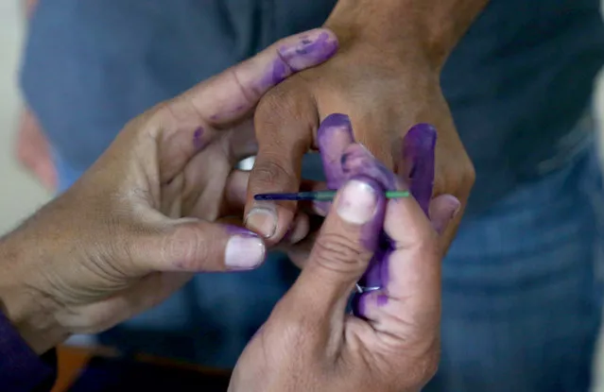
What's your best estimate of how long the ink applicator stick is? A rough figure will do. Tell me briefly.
The actual length of the ink applicator stick is close to 7 centimetres.
